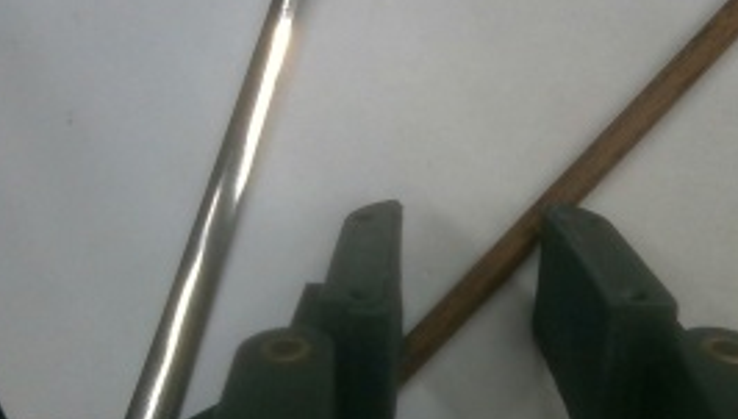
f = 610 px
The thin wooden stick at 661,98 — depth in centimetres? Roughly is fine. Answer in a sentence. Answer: I'd say 11 centimeters.
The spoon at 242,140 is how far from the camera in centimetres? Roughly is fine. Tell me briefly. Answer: Approximately 12 centimeters.
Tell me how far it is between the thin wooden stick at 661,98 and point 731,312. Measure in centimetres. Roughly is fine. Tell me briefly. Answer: About 4 centimeters apart.
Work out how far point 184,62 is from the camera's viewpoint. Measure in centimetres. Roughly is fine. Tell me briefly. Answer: 12 centimeters from the camera.
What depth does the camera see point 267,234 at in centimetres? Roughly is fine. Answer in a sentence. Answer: That's 11 centimeters.
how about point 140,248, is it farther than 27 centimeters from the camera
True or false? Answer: False.
